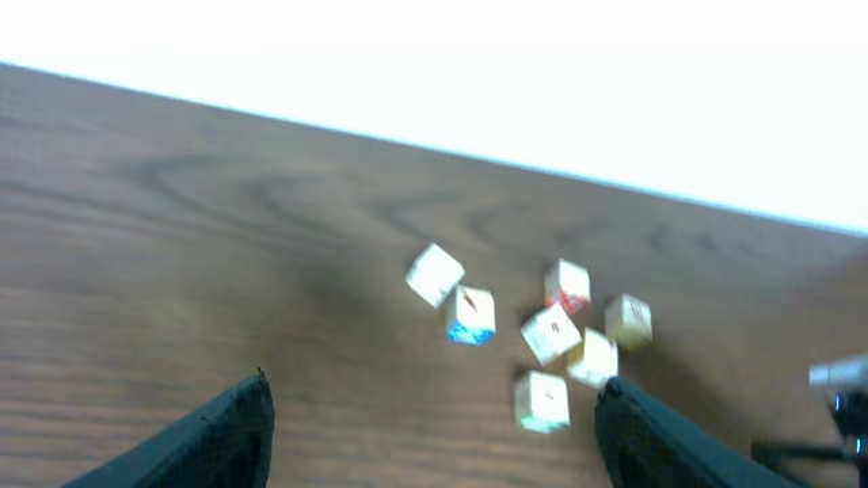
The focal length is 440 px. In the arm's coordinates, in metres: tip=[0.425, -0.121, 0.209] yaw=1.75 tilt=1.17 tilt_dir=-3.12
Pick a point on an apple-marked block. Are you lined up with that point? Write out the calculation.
Apple-marked block: pixel (471, 300)
Going straight down, the gripper lands: below the image
Offset right in the image ≈ 0.097 m
Offset up in the image ≈ 0.152 m
Image right, in the arm's axes = (cos(yaw), sin(yaw)) = (cos(1.75), sin(1.75)) = (-0.178, 0.984)
Image up, in the arm's axes = (-sin(yaw), cos(yaw)) = (-0.984, -0.178)
Move = offset right × image right + offset up × image up = 0.097 × (-0.178, 0.984) + 0.152 × (-0.984, -0.178) = (-0.167, 0.068) m
New position = tip + move = (0.425, -0.121) + (-0.167, 0.068) = (0.258, -0.053) m
Length of the move = √((-0.167)² + 0.068²) = 0.180 m
Lined up (within 0.02 m)? 0.180 ≥ 0.02, so no
